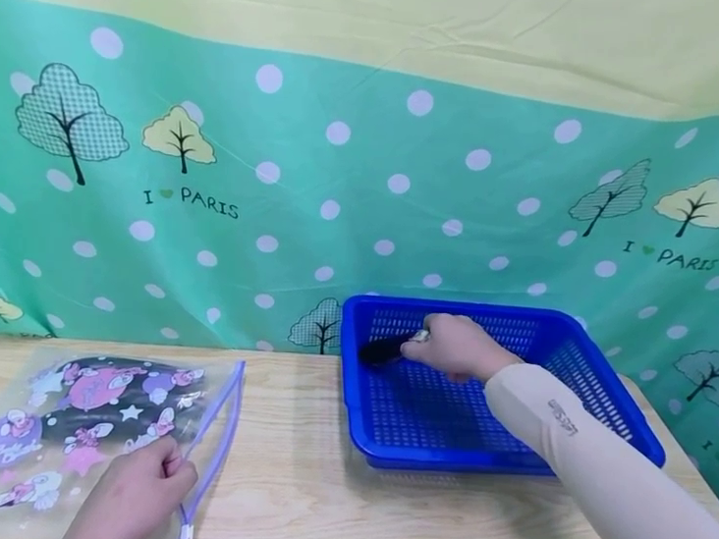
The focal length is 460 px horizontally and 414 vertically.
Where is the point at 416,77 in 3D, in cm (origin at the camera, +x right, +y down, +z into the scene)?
(5.6, -20.9, 45.9)

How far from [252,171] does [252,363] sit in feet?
1.029

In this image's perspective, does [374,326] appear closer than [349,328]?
No

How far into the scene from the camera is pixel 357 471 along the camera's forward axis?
0.537m

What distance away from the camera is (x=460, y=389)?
662 mm

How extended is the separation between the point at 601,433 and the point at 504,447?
23.5 centimetres

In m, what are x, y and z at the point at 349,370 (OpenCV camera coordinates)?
(-0.012, 0.132, 0.537)

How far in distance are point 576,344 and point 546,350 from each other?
0.048 meters

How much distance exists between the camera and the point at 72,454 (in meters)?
0.464

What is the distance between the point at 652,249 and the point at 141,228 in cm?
63.3

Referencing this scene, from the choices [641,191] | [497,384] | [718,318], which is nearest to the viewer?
[497,384]

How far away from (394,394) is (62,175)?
19.72 inches

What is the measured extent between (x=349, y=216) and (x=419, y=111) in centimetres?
15.7

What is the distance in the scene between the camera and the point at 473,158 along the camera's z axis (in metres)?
0.509

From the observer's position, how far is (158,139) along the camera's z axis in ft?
1.542

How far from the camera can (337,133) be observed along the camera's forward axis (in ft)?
1.610

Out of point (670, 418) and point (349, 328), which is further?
point (670, 418)

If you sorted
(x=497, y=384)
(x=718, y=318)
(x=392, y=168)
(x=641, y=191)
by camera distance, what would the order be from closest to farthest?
(x=497, y=384) < (x=392, y=168) < (x=641, y=191) < (x=718, y=318)

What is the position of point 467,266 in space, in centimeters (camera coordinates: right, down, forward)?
(14.7, -0.4, 63.9)

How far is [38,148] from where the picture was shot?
0.434m

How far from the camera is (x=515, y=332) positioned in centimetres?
71.7

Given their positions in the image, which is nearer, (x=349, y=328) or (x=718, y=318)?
(x=349, y=328)

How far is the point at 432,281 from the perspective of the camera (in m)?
0.656
